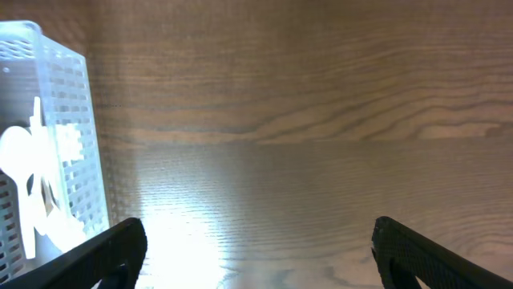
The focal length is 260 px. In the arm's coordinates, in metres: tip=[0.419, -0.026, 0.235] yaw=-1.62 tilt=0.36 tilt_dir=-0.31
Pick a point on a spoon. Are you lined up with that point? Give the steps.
Spoon: pixel (17, 144)
Going straight down, the gripper lands at: (236, 154)
Error right in the image ≈ -0.262 m
Error up in the image ≈ 0.014 m
Image right, in the arm's axes = (cos(yaw), sin(yaw)) = (cos(-1.62), sin(-1.62)) = (-0.049, -0.999)
Image up, in the arm's axes = (-sin(yaw), cos(yaw)) = (0.999, -0.049)
Move = error right × image right + error up × image up = -0.262 × (-0.049, -0.999) + 0.014 × (0.999, -0.049) = (0.027, 0.261) m
New position = tip + move = (0.419, -0.026) + (0.027, 0.261) = (0.446, 0.235) m
Length of the move = √(0.027² + 0.261²) = 0.262 m
Lined up (within 0.02 m)? 0.262 ≥ 0.02, so no
